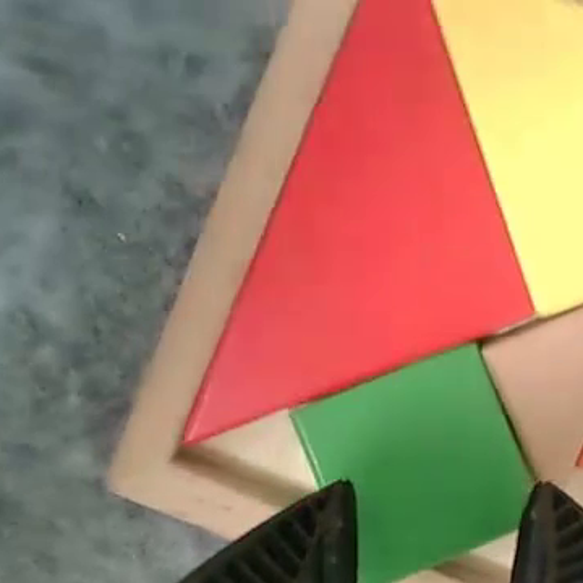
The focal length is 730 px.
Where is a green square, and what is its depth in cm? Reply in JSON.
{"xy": [415, 438], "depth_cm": 13.7}
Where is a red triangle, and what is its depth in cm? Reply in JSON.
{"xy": [358, 245], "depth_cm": 13.1}
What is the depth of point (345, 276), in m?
0.132
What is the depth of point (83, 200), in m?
0.138
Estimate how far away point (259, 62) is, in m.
0.132
